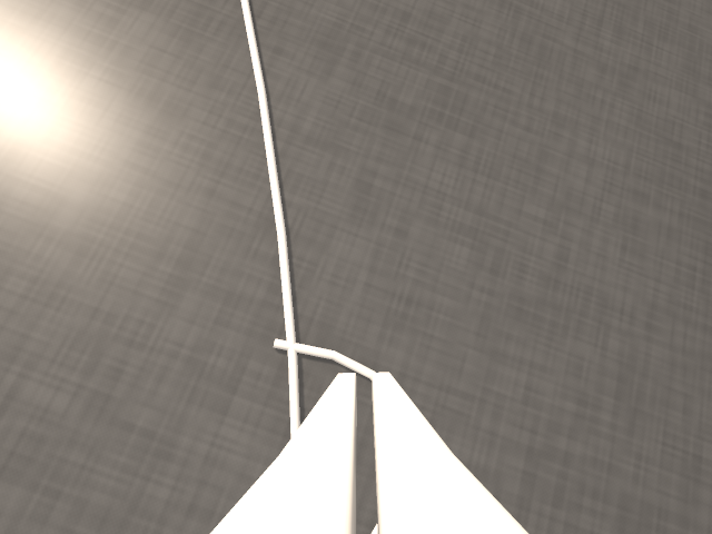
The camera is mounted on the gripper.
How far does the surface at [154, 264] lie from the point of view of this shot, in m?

approximately 0.146 m

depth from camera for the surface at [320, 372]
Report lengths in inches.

approximately 5.7 in

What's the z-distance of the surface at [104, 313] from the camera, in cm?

approximately 13.9 cm

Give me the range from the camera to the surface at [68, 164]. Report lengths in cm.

approximately 15.1 cm

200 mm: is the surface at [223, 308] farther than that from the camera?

nope

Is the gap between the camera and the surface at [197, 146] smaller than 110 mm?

nope

